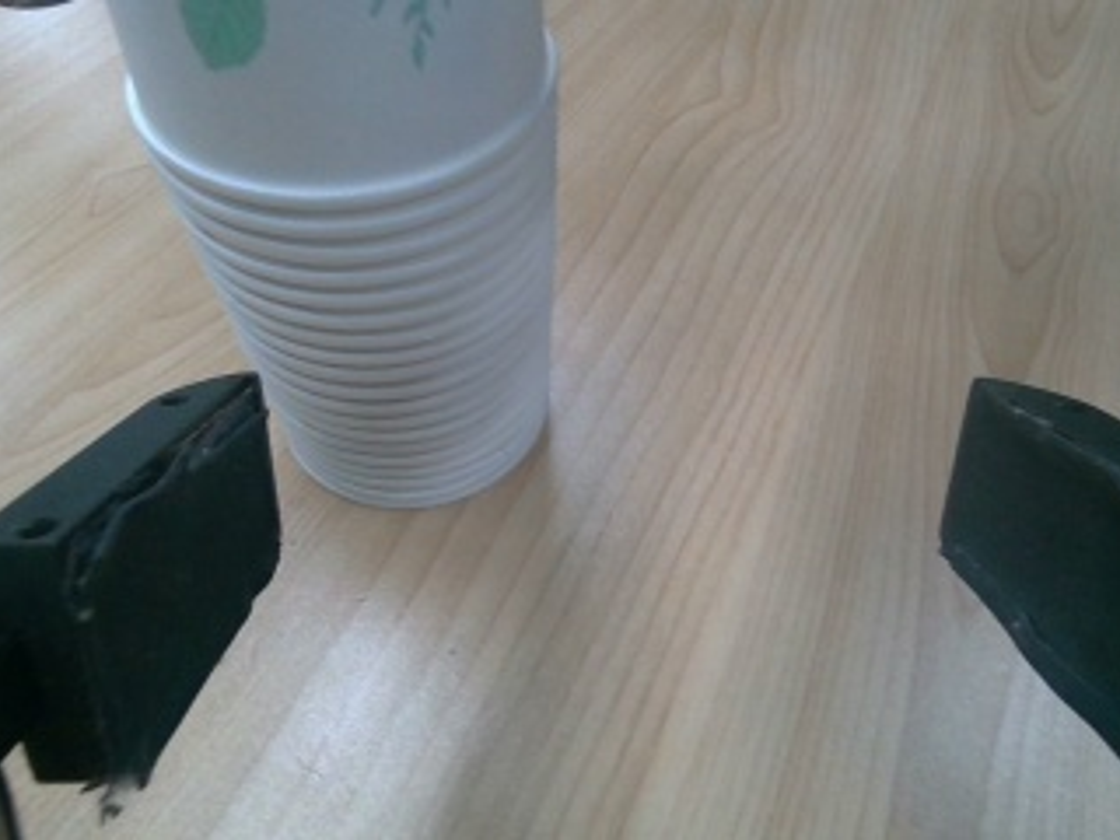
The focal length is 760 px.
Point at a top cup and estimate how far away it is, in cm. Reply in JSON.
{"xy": [323, 99], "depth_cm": 10.1}
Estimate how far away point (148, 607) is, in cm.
7.1
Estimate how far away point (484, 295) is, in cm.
14.1
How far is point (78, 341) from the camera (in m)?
0.218
